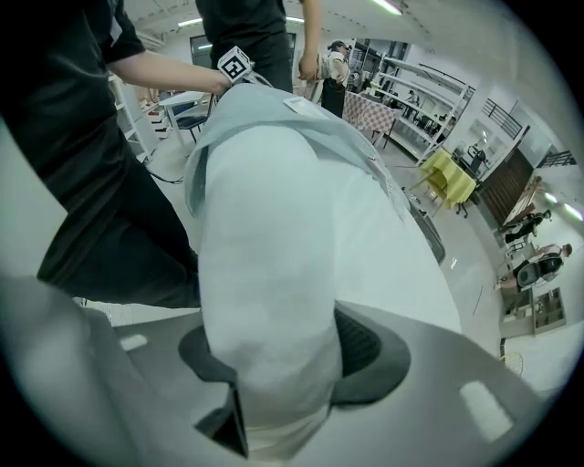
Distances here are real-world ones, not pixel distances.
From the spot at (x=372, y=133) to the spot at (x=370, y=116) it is 3.6 feet.
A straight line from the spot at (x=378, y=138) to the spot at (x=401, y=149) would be 3.7 feet long.
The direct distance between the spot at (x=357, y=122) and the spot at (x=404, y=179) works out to 3.8 feet.
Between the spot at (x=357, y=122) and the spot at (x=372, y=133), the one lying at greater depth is the spot at (x=372, y=133).
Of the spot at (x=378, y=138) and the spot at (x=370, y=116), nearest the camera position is the spot at (x=370, y=116).
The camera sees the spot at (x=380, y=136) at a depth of 6.2 feet.
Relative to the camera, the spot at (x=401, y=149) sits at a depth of 7.8 feet.
